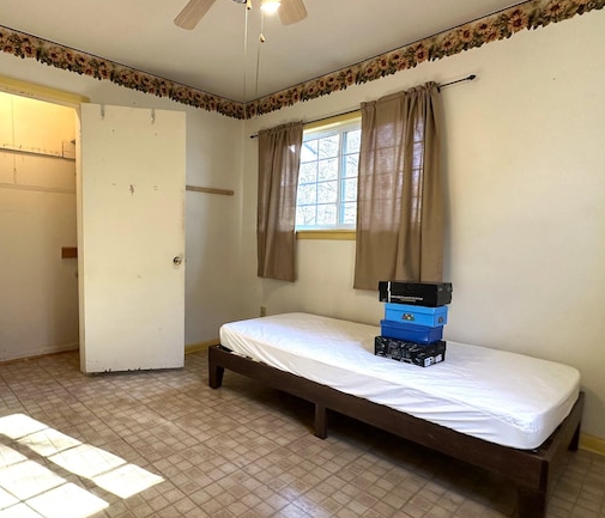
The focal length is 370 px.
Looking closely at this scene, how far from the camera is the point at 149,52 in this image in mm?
2910

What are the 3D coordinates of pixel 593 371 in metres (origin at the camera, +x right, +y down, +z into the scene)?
(1.61, 0.63, 2.15)

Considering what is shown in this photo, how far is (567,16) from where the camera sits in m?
2.24

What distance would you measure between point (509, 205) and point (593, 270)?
57 centimetres

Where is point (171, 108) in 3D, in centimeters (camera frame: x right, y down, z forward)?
(-125, -143, 355)

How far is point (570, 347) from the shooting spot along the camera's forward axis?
7.24 feet

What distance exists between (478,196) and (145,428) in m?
2.54

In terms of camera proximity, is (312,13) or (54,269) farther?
(54,269)

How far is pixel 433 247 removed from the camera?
2598mm

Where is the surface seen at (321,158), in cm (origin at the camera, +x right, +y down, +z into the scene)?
(16, -91, 347)

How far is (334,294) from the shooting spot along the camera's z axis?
3.31 m

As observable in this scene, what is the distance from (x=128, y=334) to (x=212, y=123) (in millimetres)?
2243

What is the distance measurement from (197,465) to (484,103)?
273cm

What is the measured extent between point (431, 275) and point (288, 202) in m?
1.55

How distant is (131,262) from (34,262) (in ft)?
3.89

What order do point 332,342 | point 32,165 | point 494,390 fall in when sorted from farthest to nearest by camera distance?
point 32,165
point 332,342
point 494,390

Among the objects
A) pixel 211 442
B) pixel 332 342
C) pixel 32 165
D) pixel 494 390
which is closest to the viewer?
pixel 494 390

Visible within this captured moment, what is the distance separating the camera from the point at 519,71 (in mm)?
2387

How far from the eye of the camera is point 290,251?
11.6 ft

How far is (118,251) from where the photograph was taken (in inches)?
117

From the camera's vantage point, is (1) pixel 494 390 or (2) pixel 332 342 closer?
(1) pixel 494 390

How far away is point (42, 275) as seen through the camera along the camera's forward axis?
11.4 feet
